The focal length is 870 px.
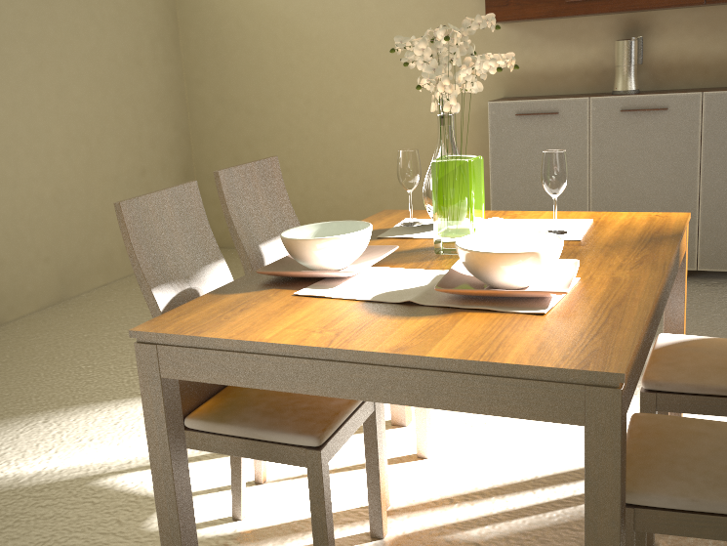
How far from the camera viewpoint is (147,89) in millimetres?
5900

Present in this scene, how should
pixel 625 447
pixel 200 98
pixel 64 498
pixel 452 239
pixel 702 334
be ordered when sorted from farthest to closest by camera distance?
pixel 200 98, pixel 702 334, pixel 64 498, pixel 452 239, pixel 625 447

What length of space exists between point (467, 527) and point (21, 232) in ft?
11.4

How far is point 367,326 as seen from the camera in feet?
5.66

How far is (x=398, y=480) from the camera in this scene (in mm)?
2764

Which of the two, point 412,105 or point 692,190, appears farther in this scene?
point 412,105

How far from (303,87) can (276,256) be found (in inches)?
134

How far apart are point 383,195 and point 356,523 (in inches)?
141

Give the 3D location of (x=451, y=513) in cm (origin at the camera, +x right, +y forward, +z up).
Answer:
(26, 254, -70)

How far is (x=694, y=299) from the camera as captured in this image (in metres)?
4.48

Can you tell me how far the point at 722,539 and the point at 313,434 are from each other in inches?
34.6

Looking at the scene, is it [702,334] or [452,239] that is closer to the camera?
[452,239]

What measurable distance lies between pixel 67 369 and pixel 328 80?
9.08 ft

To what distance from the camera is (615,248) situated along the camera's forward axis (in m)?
2.25

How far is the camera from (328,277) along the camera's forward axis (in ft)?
6.97

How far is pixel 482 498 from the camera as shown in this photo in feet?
8.59

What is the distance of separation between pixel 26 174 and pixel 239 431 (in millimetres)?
3428

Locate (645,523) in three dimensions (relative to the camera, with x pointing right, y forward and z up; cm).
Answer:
(54, 167, -48)

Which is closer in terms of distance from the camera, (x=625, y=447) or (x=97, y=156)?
(x=625, y=447)

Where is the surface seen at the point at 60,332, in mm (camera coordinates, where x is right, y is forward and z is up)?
(-1624, 4598, -320)

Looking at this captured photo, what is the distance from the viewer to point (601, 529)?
4.88 feet

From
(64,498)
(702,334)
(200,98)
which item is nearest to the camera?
(64,498)

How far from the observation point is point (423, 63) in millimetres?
2227
